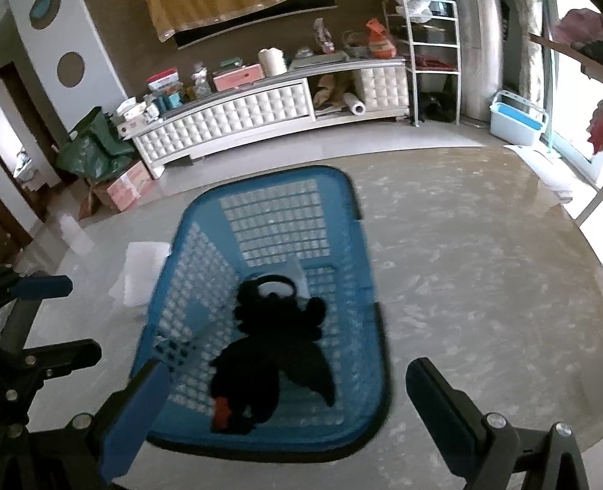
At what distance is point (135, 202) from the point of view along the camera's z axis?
1.576 metres

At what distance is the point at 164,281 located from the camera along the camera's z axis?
229 millimetres

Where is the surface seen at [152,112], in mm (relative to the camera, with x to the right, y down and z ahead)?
(-871, -821, 1389)

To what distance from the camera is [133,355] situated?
0.328 meters

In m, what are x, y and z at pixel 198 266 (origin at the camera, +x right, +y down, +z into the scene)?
(-0.107, 0.021, 0.280)

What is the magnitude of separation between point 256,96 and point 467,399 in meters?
1.665

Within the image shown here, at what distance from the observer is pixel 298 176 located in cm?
29.5

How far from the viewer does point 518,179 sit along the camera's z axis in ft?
1.385

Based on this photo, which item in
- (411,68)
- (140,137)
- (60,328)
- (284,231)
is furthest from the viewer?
(140,137)

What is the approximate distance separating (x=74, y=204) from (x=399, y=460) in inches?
117.47

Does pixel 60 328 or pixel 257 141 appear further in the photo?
pixel 257 141

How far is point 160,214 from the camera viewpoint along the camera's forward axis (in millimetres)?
565

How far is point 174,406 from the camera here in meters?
0.180

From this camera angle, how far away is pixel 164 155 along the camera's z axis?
5.361 feet

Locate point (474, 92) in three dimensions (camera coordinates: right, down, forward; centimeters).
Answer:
(106.4, -97.9, 131.7)

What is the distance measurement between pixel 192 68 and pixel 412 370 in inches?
79.47

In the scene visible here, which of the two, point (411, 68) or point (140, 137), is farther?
point (140, 137)

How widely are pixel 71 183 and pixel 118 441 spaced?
3.825m

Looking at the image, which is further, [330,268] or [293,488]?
[330,268]

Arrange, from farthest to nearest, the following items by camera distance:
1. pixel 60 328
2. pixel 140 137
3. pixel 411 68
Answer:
pixel 140 137, pixel 411 68, pixel 60 328

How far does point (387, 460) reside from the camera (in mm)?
191

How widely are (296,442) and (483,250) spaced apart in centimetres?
34.3

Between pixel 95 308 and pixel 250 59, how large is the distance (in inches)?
60.58
